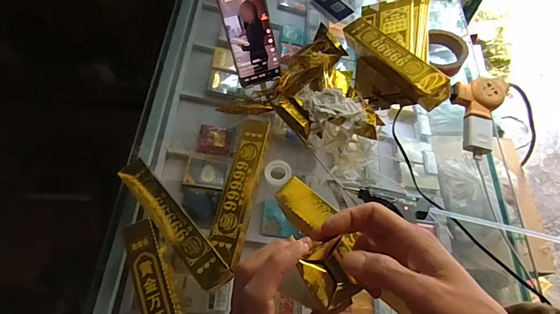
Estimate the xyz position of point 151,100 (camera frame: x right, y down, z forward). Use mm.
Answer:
(-235, -105, 628)

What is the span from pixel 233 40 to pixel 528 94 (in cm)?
163.7

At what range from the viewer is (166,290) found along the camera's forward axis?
0.432 meters

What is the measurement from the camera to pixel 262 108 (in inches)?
23.51

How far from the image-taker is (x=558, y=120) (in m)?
1.523

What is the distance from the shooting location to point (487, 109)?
1.794ft

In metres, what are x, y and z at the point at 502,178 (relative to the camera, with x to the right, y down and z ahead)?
(0.483, 0.046, 0.743)

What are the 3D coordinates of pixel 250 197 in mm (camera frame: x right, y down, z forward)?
(-44, 59, 502)

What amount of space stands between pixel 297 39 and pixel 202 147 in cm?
34.9

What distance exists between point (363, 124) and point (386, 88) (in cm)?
9.4

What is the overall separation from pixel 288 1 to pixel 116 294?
73.1 cm

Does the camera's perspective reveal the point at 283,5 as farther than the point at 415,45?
Yes

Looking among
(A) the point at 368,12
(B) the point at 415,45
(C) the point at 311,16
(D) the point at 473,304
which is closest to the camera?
(D) the point at 473,304

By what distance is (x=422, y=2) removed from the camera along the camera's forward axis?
0.641 metres

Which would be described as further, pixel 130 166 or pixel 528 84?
pixel 528 84

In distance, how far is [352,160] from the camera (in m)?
0.544

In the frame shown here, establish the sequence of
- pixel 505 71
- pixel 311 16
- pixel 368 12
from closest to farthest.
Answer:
pixel 368 12 → pixel 311 16 → pixel 505 71

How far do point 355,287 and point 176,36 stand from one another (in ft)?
2.077

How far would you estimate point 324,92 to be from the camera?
566mm

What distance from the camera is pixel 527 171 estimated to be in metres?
1.426

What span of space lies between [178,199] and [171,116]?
16.3cm

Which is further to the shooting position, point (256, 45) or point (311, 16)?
point (311, 16)

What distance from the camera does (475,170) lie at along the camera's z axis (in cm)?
72.4
